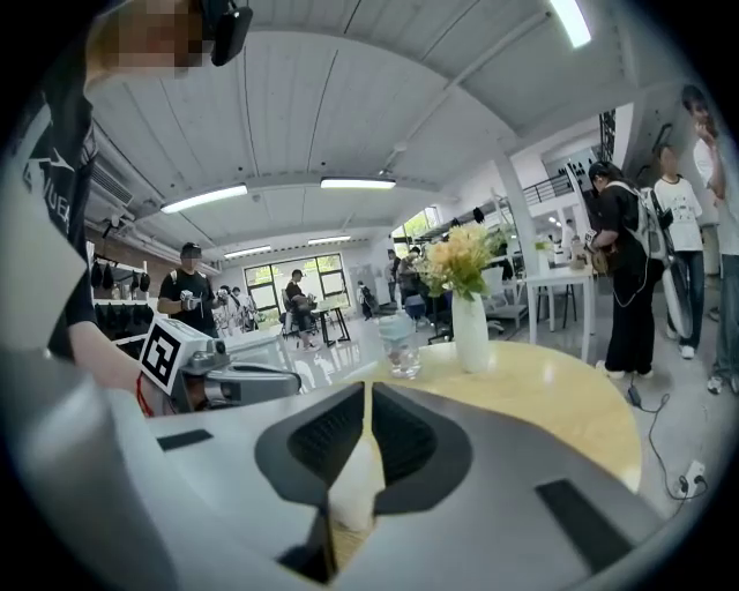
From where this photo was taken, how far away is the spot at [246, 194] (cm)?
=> Maybe 223.9 cm.
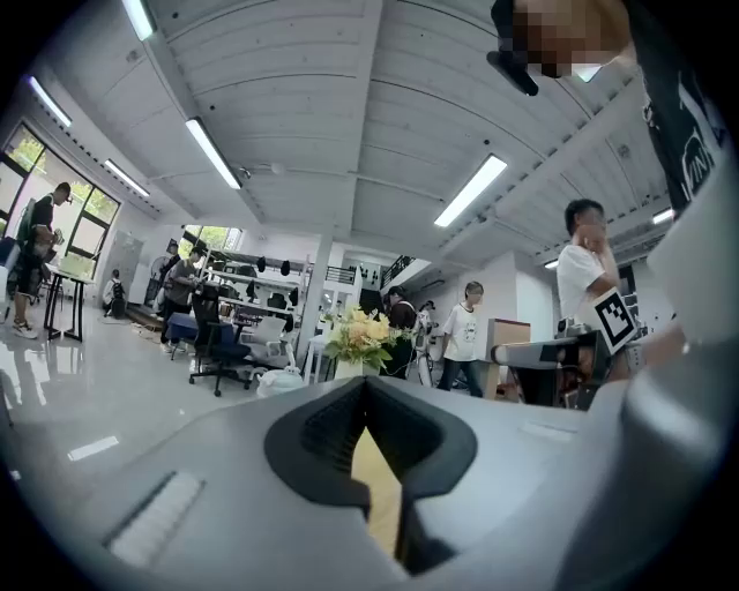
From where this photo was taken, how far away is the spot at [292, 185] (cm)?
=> Maybe 235.0 cm.
